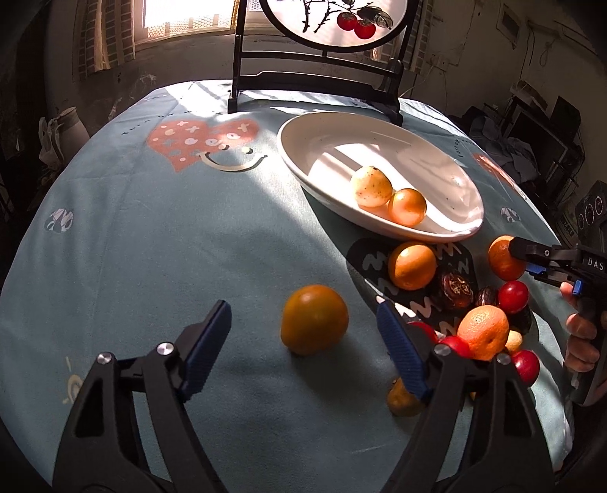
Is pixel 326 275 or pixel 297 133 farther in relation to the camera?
pixel 297 133

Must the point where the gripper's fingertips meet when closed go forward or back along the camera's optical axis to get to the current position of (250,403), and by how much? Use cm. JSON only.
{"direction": "back", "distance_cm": 2.6}

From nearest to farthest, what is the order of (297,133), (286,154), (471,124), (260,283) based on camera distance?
(260,283), (286,154), (297,133), (471,124)

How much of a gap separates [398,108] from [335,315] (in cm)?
48.3

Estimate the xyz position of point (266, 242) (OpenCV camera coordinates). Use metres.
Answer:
(-0.029, 0.001, 0.176)

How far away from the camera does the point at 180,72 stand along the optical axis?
0.708 m

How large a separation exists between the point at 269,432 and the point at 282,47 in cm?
115.0

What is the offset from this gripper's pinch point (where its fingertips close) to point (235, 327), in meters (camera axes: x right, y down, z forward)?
(-0.041, 0.018, 0.002)

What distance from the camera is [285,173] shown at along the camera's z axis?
9.46 inches

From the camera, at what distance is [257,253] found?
169 millimetres

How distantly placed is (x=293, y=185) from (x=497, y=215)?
0.308m

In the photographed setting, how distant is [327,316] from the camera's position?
118mm

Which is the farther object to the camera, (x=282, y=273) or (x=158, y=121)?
(x=158, y=121)

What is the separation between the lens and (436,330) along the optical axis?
14.9 cm

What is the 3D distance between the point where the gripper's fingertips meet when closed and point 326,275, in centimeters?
4.0

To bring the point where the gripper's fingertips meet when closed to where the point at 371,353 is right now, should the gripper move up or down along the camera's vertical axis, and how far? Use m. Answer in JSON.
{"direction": "down", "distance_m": 0.038}

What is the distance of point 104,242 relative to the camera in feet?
0.473

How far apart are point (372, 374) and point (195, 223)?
0.172m

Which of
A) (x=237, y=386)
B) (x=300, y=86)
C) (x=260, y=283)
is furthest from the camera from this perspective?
(x=300, y=86)

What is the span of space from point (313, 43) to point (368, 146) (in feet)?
0.866

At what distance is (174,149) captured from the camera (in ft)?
0.767

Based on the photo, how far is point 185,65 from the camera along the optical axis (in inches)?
27.30

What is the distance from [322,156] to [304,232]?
0.122 metres

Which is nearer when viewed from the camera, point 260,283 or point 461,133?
point 260,283

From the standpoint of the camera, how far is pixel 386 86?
0.439 meters

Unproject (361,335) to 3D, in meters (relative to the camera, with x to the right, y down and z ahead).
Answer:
(0.038, 0.062, 0.141)

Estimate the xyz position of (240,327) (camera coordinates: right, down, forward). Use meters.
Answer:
(-0.039, 0.053, 0.133)
